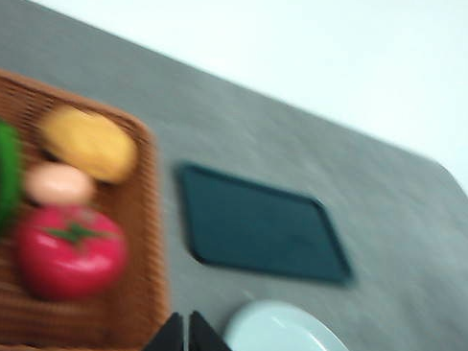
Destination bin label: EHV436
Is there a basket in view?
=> Yes, a brown one.
What about the orange-yellow fruit at [88, 144], within 540 mm of the jaw tips? Yes or no?
=> yes
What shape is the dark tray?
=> Rectangular with rounded corners
I need to know whether the pale peach-pink fruit at [58, 183] is less than 220 mm from the hand's fingertips. Yes or no?
=> no
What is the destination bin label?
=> The destination bin label is EHV436.
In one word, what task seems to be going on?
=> Sorting
